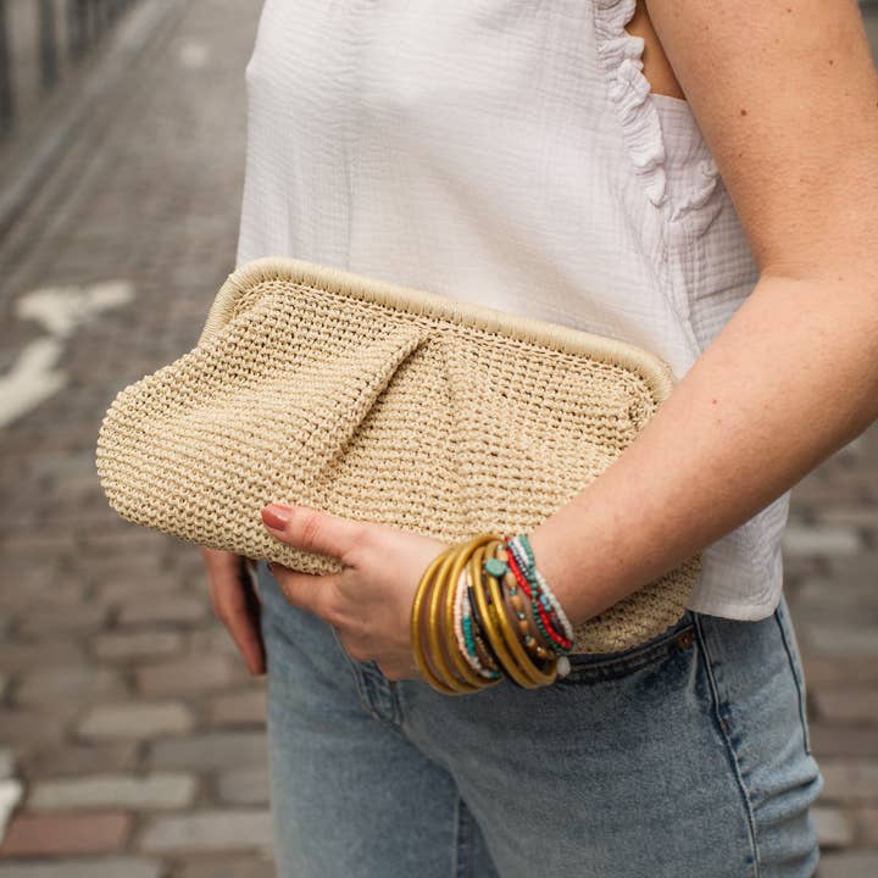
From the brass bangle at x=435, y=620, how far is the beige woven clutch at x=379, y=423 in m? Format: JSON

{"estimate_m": 0.124}

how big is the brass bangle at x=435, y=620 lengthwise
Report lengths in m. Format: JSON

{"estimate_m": 0.066}

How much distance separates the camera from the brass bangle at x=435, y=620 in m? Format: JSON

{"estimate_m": 0.935}

